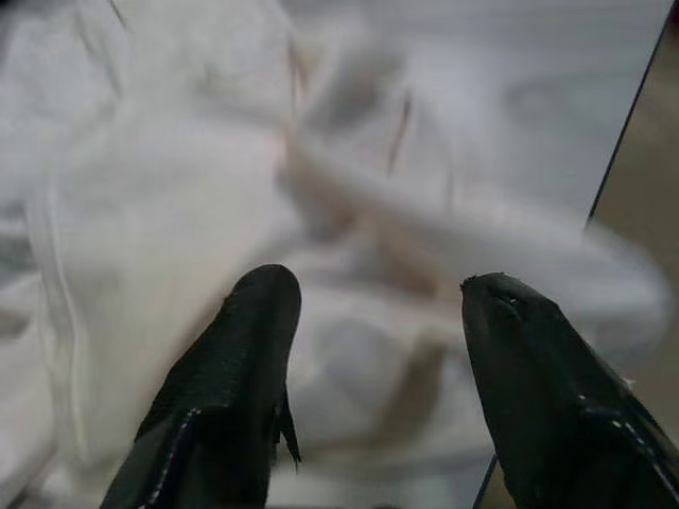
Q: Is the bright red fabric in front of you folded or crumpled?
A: The fabric isn't bright red; it's a whitish colour, and it looks crumpled.
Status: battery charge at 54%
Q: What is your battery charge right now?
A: 54%
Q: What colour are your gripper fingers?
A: Black
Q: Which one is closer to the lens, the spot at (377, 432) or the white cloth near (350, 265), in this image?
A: The spot at (377, 432).
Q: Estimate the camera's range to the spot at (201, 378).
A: 6.1 cm.
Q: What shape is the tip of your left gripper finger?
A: Rounded
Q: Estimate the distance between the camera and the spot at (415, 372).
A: 12.6 cm.
